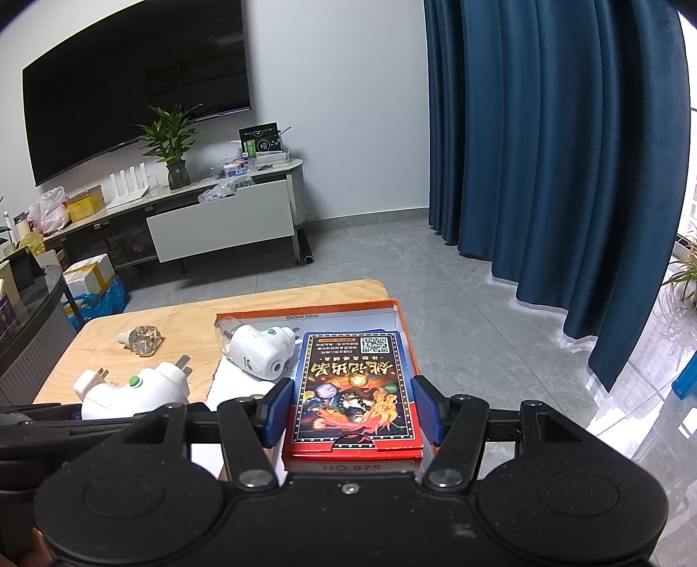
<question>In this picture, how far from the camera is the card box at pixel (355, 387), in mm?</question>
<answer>Its depth is about 134 millimeters.</answer>
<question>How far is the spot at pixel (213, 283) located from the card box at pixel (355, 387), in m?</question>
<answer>About 1.388 meters apart.</answer>
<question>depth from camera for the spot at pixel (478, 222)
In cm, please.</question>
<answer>I'd estimate 129.9 centimeters.</answer>
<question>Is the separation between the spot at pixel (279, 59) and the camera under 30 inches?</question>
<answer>Nope</answer>
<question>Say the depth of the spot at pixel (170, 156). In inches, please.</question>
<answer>That's 45.9 inches.</answer>
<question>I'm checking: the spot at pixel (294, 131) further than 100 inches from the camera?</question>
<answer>Nope</answer>
